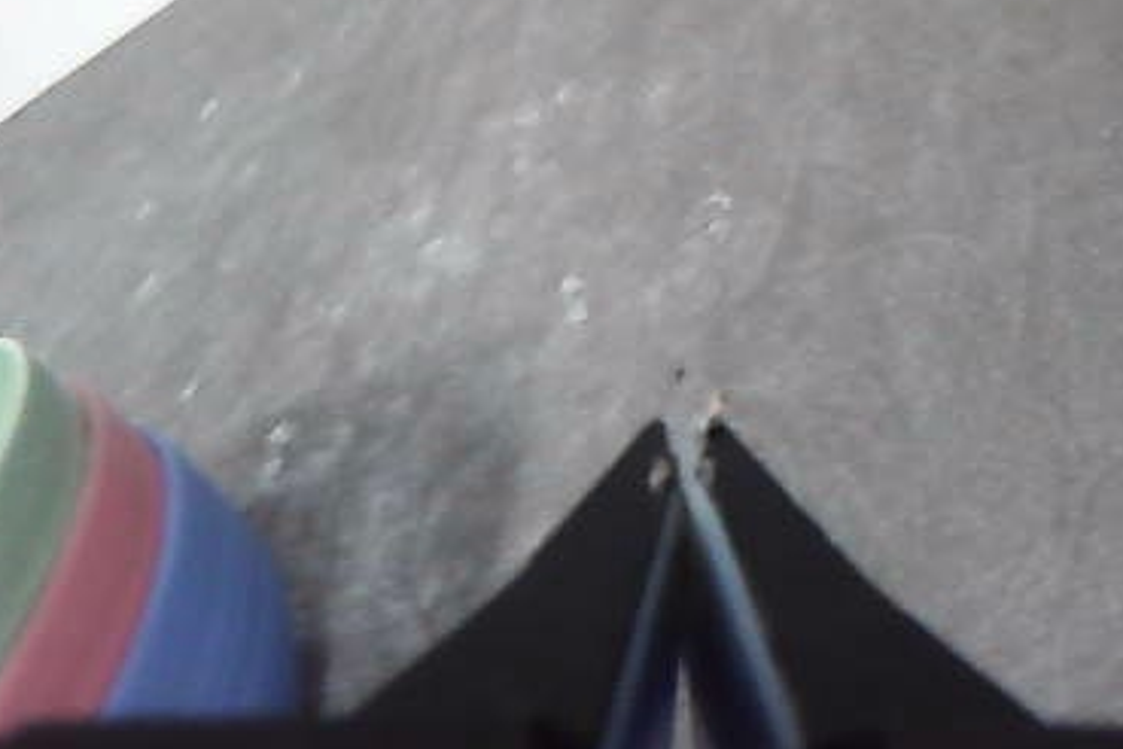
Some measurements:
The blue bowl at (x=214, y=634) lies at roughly 293 millimeters from the camera.
